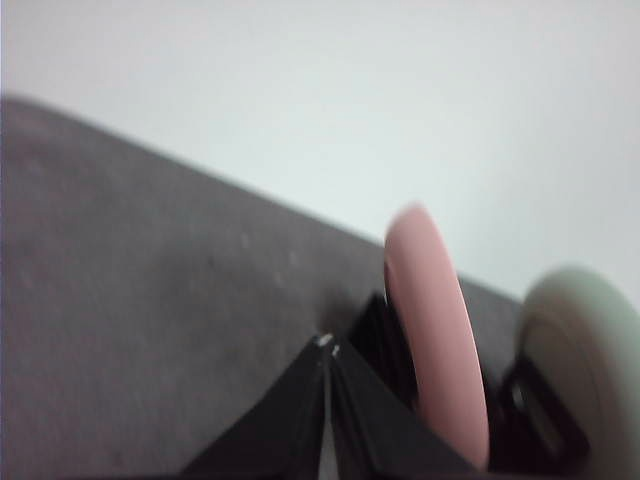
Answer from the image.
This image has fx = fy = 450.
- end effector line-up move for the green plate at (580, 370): 7 inches right, 5 inches down
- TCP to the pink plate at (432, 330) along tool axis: 5 inches
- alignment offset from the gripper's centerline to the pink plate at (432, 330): 2 inches right, 3 inches down
